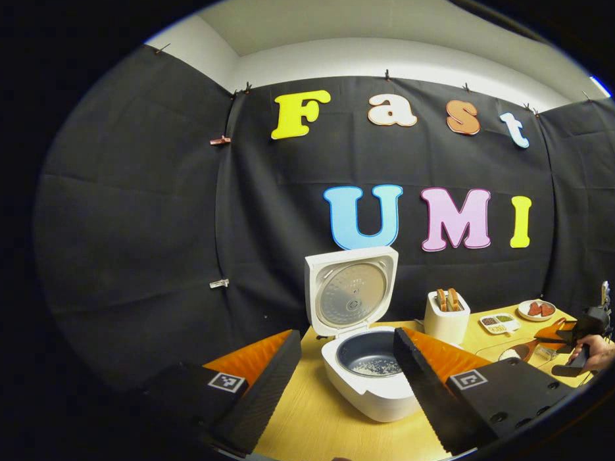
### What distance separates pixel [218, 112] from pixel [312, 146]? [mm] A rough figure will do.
558 millimeters

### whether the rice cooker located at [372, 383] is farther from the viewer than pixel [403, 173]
no

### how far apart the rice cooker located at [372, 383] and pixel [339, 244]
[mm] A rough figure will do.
617 millimeters

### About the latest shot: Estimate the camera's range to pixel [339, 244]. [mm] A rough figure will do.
840 millimeters

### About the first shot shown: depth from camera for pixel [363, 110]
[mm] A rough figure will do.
799 millimeters

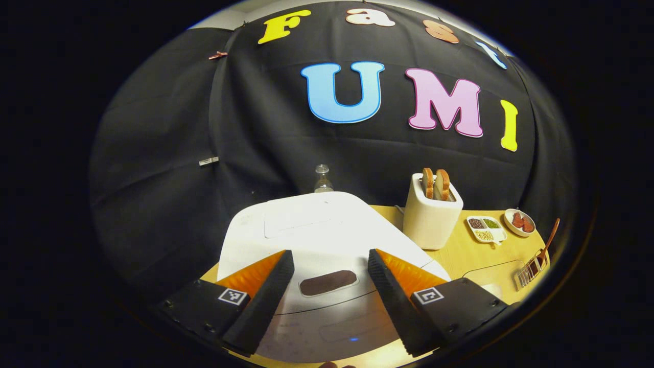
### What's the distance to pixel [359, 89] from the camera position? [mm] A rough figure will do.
490 millimeters

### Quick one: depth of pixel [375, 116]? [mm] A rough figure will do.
523 millimeters

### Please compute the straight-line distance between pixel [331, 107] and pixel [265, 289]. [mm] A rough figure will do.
614 millimeters

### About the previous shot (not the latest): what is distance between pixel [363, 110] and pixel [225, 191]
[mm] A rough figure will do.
751 millimeters

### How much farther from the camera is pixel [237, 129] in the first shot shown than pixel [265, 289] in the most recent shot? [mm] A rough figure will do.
833 millimeters

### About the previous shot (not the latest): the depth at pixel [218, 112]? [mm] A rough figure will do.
853 millimeters

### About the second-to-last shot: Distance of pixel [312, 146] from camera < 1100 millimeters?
yes

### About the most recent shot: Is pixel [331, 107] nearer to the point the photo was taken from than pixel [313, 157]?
yes

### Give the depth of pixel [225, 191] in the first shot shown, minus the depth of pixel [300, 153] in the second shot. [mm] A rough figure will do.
266 millimeters

